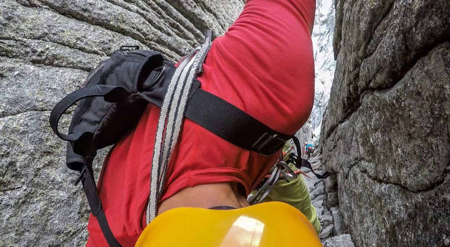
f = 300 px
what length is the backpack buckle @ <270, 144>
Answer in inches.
2.6
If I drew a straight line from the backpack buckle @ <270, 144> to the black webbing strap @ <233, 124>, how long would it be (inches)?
3.1
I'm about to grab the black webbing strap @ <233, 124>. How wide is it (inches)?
2.1
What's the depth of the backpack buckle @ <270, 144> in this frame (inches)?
19.7
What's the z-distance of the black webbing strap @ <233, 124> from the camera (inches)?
18.3
